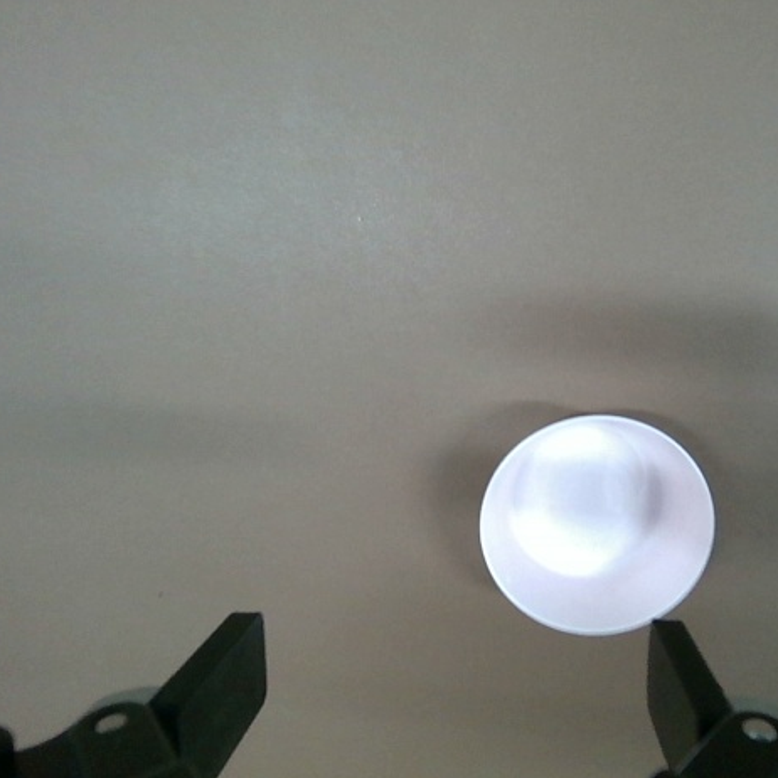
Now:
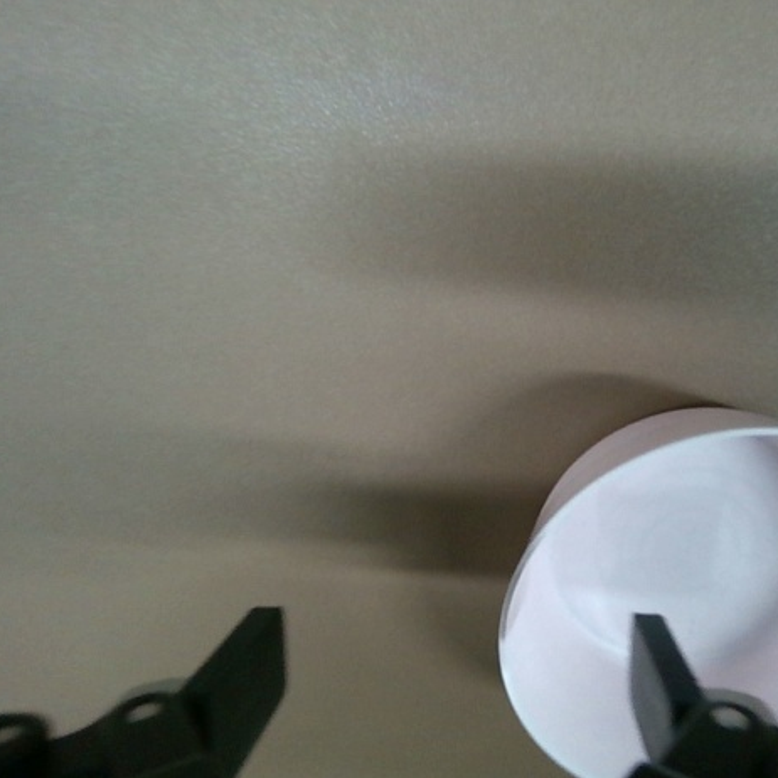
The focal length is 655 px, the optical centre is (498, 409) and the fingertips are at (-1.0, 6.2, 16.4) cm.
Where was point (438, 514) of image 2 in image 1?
[447, 473]
